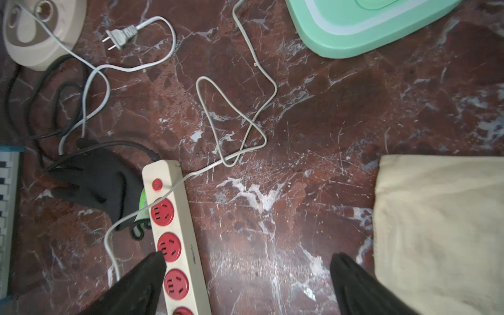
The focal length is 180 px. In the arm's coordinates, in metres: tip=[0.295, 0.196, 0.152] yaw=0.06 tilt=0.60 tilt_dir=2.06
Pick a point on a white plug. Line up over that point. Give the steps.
White plug: at (119, 36)
Spot straight below the gripper: (277, 208)
Error right in the image ≈ -0.259 m
Error up in the image ≈ 0.257 m
Image right, in the arm's axes = (cos(yaw), sin(yaw)) = (cos(0.06), sin(0.06)) = (0.998, 0.060)
Image up, in the arm's axes = (-sin(yaw), cos(yaw)) = (-0.060, 0.998)
Move = error right * image right + error up * image up = -0.259 * (0.998, 0.060) + 0.257 * (-0.060, 0.998) = (-0.274, 0.241) m
New position = tip + move = (0.295, 0.196) + (-0.274, 0.241) = (0.021, 0.437) m
Length of the move = sqrt((-0.274)^2 + 0.241^2) = 0.365 m
Lined up before moving (within 0.02 m)? 0.365 >= 0.02, so no
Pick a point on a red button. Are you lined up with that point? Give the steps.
Red button: at (156, 184)
Spot straight below the gripper: (277, 208)
Error right in the image ≈ -0.163 m
Error up in the image ≈ 0.028 m
Image right, in the arm's axes = (cos(yaw), sin(yaw)) = (cos(0.06), sin(0.06)) = (0.998, 0.060)
Image up, in the arm's axes = (-sin(yaw), cos(yaw)) = (-0.060, 0.998)
Move = error right * image right + error up * image up = -0.163 * (0.998, 0.060) + 0.028 * (-0.060, 0.998) = (-0.164, 0.018) m
New position = tip + move = (0.295, 0.196) + (-0.164, 0.018) = (0.131, 0.214) m
Length of the move = sqrt((-0.164)^2 + 0.018^2) = 0.165 m
Lined up (within 0.02 m)? 0.165 >= 0.02, so no
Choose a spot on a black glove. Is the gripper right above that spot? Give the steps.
Black glove: at (105, 187)
Spot straight below the gripper: (277, 208)
Error right in the image ≈ -0.279 m
Error up in the image ≈ 0.020 m
Image right, in the arm's axes = (cos(yaw), sin(yaw)) = (cos(0.06), sin(0.06)) = (0.998, 0.060)
Image up, in the arm's axes = (-sin(yaw), cos(yaw)) = (-0.060, 0.998)
Move = error right * image right + error up * image up = -0.279 * (0.998, 0.060) + 0.020 * (-0.060, 0.998) = (-0.280, 0.003) m
New position = tip + move = (0.295, 0.196) + (-0.280, 0.003) = (0.015, 0.199) m
Length of the move = sqrt((-0.280)^2 + 0.003^2) = 0.280 m
Lined up (within 0.02 m)? 0.280 >= 0.02, so no
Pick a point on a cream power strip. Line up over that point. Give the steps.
Cream power strip: at (184, 288)
Spot straight below the gripper: (277, 208)
Error right in the image ≈ -0.115 m
Error up in the image ≈ -0.094 m
Image right, in the arm's axes = (cos(yaw), sin(yaw)) = (cos(0.06), sin(0.06)) = (0.998, 0.060)
Image up, in the arm's axes = (-sin(yaw), cos(yaw)) = (-0.060, 0.998)
Move = error right * image right + error up * image up = -0.115 * (0.998, 0.060) + (-0.094) * (-0.060, 0.998) = (-0.109, -0.101) m
New position = tip + move = (0.295, 0.196) + (-0.109, -0.101) = (0.186, 0.095) m
Length of the move = sqrt((-0.109)^2 + (-0.101)^2) = 0.149 m
Lined up before moving (within 0.02 m)? 0.149 >= 0.02, so no
